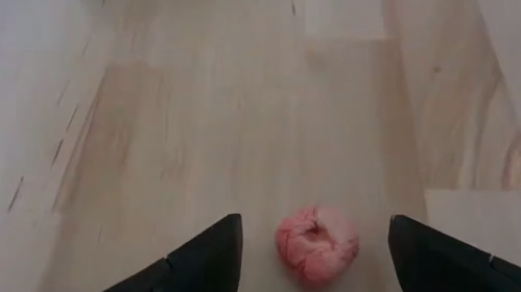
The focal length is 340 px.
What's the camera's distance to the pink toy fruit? approximately 11 cm
